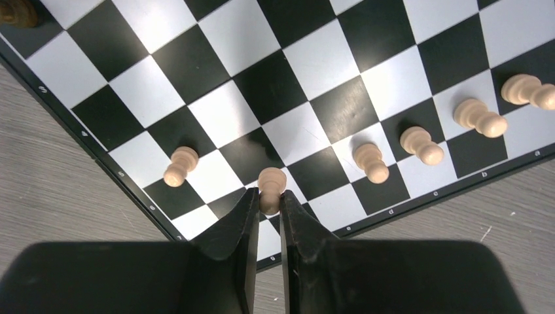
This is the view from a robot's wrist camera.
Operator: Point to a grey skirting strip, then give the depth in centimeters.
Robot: I can't spot any grey skirting strip.
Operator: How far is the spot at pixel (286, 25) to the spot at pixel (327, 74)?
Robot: approx. 3.3cm
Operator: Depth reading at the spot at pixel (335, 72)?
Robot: approx. 15.4cm
